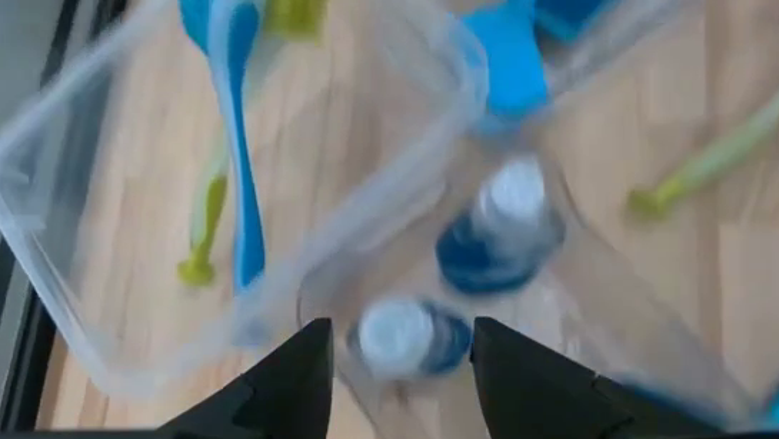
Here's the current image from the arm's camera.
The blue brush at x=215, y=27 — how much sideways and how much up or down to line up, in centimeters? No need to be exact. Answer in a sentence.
I'd say 9 cm to the left and 9 cm up.
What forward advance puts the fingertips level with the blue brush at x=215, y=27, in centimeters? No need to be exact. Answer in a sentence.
That'd be 19 cm.
